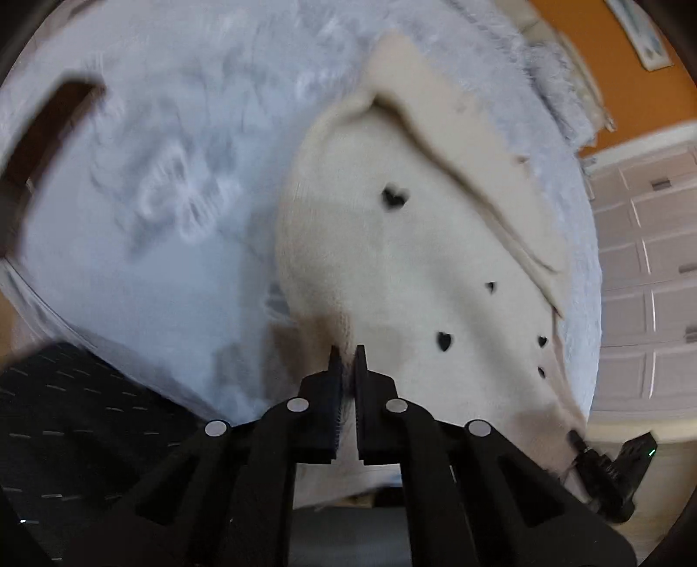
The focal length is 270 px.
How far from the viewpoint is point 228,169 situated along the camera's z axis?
0.139 metres

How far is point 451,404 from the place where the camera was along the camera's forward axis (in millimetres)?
197

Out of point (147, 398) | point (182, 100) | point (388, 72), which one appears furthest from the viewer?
point (388, 72)

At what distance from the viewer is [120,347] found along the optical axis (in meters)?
0.100

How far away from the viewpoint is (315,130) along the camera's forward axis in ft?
0.531

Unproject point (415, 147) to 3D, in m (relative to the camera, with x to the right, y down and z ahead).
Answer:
(0.062, -0.127, 0.218)

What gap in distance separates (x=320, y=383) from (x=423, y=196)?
177mm

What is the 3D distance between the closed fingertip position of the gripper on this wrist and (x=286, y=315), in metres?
0.041

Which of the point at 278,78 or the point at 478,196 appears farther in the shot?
the point at 478,196

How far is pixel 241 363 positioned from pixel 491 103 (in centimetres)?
60.3

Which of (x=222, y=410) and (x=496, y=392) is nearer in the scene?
(x=222, y=410)

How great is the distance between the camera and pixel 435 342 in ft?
0.644

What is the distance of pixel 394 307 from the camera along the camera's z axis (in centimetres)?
18.1

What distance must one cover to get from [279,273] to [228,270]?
0.028 metres

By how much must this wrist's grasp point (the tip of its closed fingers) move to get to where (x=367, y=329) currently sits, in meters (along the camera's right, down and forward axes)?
(0.013, -0.008, 0.037)

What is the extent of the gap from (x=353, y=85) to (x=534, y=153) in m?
0.548

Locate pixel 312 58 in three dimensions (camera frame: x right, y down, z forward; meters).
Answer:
(-0.032, -0.209, 0.181)

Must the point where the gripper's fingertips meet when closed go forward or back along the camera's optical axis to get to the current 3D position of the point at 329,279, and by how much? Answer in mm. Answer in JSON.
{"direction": "forward", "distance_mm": 26}

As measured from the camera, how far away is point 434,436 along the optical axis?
6.2 cm

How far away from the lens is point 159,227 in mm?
117

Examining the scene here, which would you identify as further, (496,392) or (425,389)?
(496,392)

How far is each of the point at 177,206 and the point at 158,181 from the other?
0.022 m

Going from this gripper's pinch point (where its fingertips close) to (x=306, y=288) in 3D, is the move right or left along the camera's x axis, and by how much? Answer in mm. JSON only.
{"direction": "left", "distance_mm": 22}

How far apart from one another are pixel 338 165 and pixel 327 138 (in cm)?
2.4

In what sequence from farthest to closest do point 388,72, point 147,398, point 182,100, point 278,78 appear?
point 388,72
point 278,78
point 182,100
point 147,398

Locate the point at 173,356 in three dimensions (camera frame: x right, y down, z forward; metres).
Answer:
(-0.089, 0.036, 0.114)

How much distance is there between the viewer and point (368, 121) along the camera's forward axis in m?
0.195
